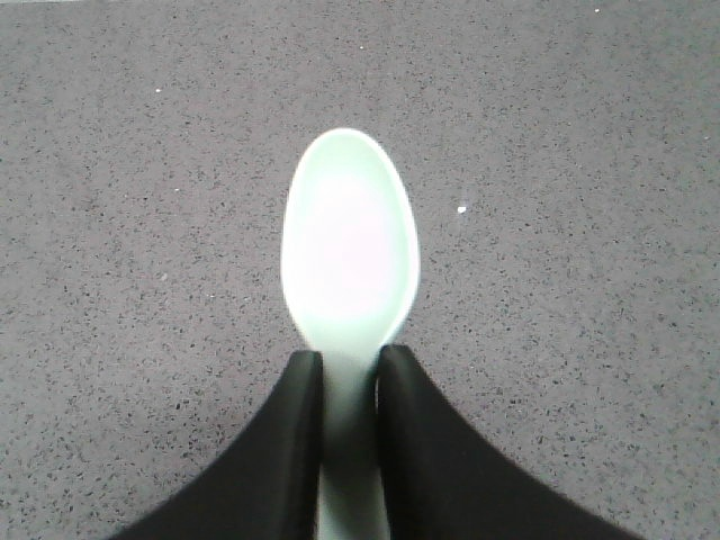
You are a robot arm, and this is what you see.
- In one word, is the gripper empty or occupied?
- Occupied
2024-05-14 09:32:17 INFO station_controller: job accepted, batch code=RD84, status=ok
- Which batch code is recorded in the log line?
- The batch code recorded in the log line is RD84.
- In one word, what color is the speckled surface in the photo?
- Gray
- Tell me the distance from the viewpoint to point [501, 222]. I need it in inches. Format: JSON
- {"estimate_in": 16.0}
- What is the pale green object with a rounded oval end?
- The pale green object is a spoon.
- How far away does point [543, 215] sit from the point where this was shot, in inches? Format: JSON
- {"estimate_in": 16.2}
